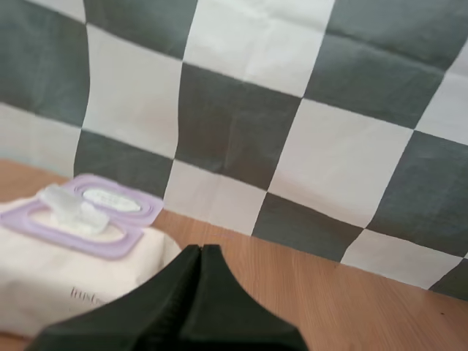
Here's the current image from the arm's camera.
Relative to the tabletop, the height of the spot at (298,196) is 9.0 cm.
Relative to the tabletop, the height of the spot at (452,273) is 4.6 cm.
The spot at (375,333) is 0.0 cm above the tabletop.
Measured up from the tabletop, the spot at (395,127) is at 22.8 cm.
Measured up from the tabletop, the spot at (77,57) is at 18.3 cm.
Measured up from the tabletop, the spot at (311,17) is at 31.5 cm.
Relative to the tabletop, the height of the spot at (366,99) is 24.9 cm.
